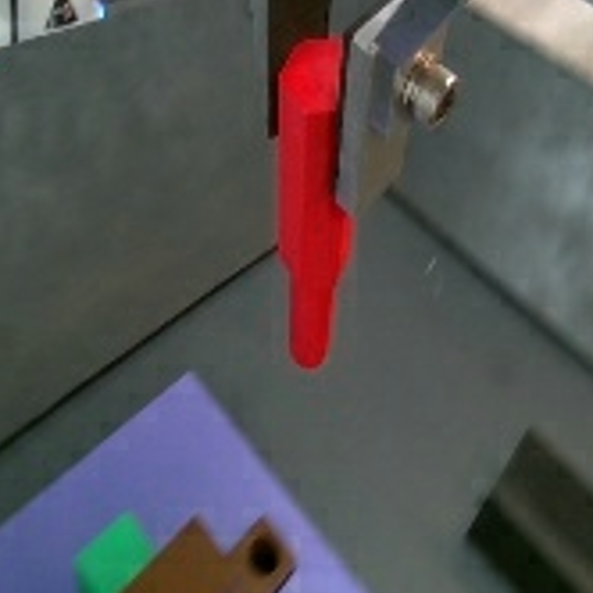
The picture puts the spot at x=66, y=526 at a depth of 33.7 centimeters.
The spot at x=201, y=183 lies at roughly 52.6 centimeters from the camera.
Seen from the camera, of the spot at x=419, y=555 and the spot at x=169, y=266 the further one is the spot at x=169, y=266.
The spot at x=362, y=523 sits 43.7 centimeters from the camera.
The camera sees the spot at x=66, y=559 at a depth of 32.7 centimeters.
